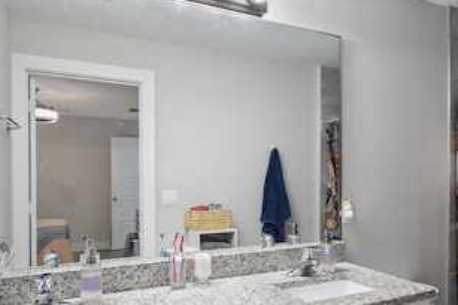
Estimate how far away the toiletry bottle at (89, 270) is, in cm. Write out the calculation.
Opposite edges: (91, 238), (91, 301)
True span ~ 21.8 cm
Span in the image = 301 - 238 = 63 px
Focal length ~ 400 px
Distance from the camera = focal length * true span / span in the image = 400 * 21.8 / 63 = 138.4 cm
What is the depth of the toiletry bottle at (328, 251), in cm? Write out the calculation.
Opposite edges: (327, 231), (327, 271)
True span ~ 19.0 cm
Span in the image = 271 - 231 = 40 px
Distance from the camera = focal length * true span / span in the image = 400 * 19.0 / 40 = 190.0 cm
